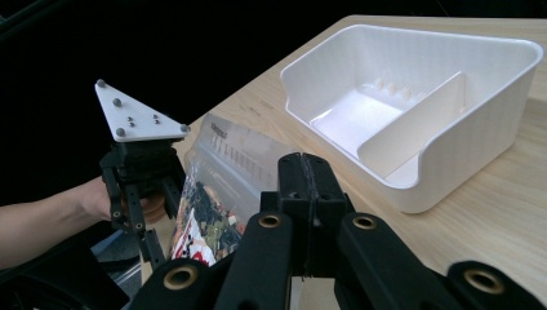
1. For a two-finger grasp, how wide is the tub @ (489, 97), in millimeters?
Roughly 245 mm.
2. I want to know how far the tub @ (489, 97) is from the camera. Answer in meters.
Roughly 0.189 m.
